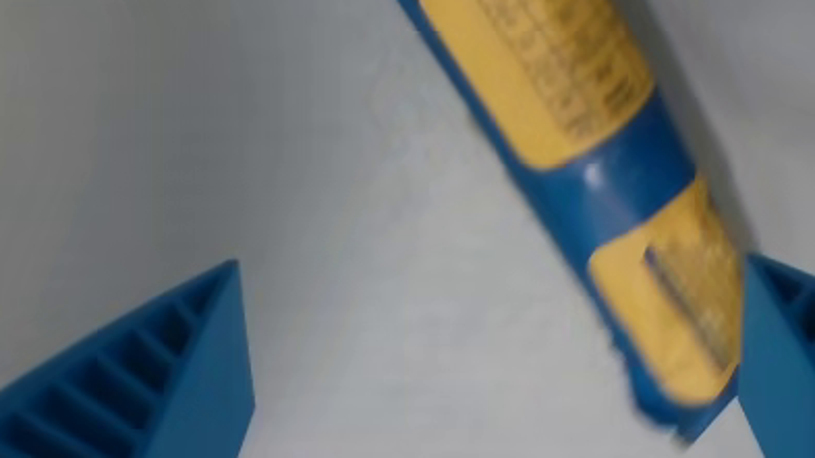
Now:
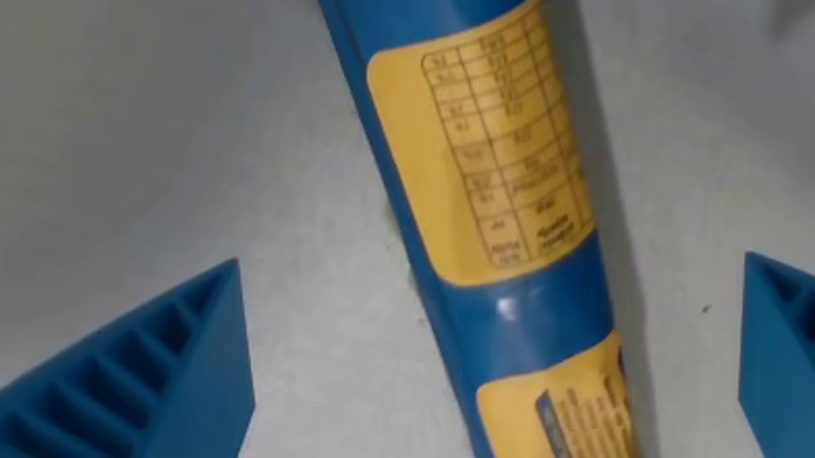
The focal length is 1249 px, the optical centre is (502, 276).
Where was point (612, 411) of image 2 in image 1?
[716, 248]
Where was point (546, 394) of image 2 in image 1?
[650, 248]
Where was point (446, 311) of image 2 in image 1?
[542, 194]
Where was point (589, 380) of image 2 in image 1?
[687, 224]
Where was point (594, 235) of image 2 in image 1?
[655, 90]
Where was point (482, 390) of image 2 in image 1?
[592, 260]
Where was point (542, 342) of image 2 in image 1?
[634, 200]
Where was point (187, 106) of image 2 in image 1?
[277, 76]
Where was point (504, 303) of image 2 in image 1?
[591, 172]
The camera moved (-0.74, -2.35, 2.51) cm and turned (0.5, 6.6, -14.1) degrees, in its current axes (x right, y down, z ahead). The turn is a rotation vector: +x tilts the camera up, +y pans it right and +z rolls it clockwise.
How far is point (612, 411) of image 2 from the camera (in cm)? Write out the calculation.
In image 1: (716, 248)
Lens distortion: small
With the camera's turn undone = (716, 248) rotated by (-0.5, -6.6, 14.1) degrees = (571, 294)
Disparity in y = 294 - 411 = -117 px
Pixels from centre = 294 - 276 = 18 px
Depth = (focal length * move down - pixels from centre * move ahead) / disparity = (1249 * (-2.35) - 18 * 2.51) / (-117) = (-2935.15 - 45.18) / (-117) = -2980.33 / (-117) = 25.5 cm
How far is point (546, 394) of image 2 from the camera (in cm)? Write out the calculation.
In image 1: (650, 248)
Lens distortion: small
With the camera's turn undone = (650, 248) rotated by (-0.5, -6.6, 14.1) degrees = (508, 278)
Disparity in y = 278 - 394 = -116 px
Pixels from centre = 278 - 276 = 2 px
Depth = (focal length * move down - pixels from centre * move ahead) / disparity = (1249 * (-2.35) - 2 * 2.51) / (-116) = (-2935.15 - 5.02) / (-116) = -2940.17 / (-116) = 25.3 cm
